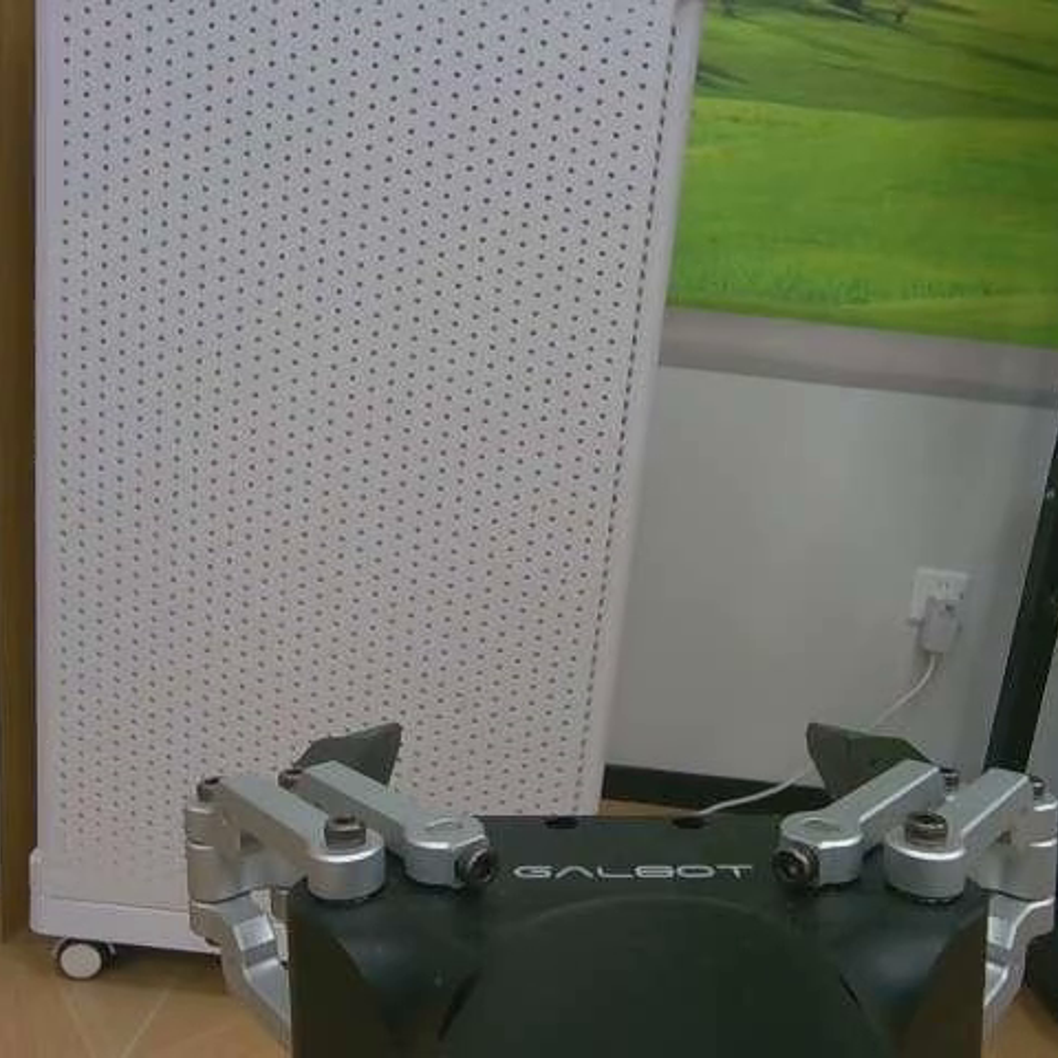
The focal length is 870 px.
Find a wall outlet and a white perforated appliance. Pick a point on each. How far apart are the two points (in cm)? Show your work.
Wall outlet: at (946, 585), depth ≈ 131.0 cm
White perforated appliance: at (353, 241), depth ≈ 73.7 cm
Offset across the image ≈ 82.5 cm
Depth offset = 131.0 − 73.7 = 57.3 cm
Total distance = √(offset across the image² + depth offset²) = √(82.5² + 57.3²) = 100.4 cm
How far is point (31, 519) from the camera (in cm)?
86.4
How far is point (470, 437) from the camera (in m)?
0.77
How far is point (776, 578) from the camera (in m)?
1.32
